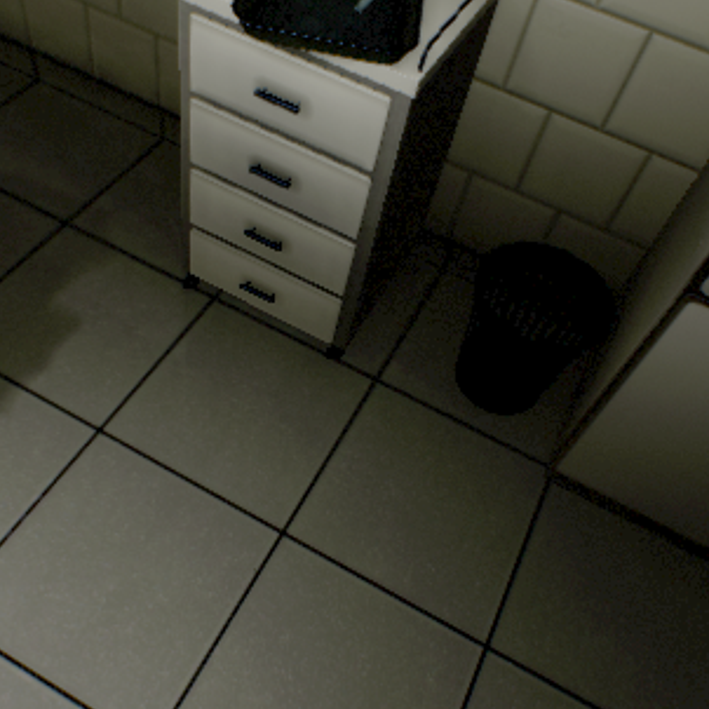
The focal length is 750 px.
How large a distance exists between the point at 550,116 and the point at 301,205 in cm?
66

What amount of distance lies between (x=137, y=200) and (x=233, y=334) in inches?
22.7

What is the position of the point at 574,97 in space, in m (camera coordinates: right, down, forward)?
(0.50, -0.59, 1.76)

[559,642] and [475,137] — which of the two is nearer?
[559,642]

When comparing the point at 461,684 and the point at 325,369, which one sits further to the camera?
the point at 325,369

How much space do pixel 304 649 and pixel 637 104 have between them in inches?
54.7

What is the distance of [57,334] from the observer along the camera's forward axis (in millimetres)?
1899

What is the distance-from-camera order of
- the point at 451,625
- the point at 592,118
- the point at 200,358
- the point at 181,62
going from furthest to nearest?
the point at 200,358, the point at 592,118, the point at 451,625, the point at 181,62

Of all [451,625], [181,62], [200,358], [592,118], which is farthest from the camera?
[200,358]

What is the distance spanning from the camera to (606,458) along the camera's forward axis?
1.68m

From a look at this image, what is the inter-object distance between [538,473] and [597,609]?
13.6 inches

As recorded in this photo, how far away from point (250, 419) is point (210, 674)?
0.60 meters

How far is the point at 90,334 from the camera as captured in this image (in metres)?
1.92

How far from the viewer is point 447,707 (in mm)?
1525

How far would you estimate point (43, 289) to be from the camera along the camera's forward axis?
6.48 ft

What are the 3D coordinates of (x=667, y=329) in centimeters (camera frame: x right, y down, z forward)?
(56, -4, 137)

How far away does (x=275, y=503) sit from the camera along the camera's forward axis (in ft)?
5.66

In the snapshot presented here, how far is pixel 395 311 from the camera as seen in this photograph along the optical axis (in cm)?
215

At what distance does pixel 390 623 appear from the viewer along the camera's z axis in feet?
5.27

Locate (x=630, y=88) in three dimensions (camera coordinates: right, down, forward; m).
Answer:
(0.60, -0.59, 1.69)

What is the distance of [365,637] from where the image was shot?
158cm

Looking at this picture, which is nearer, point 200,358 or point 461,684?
point 461,684

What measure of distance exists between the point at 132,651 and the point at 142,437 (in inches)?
19.4
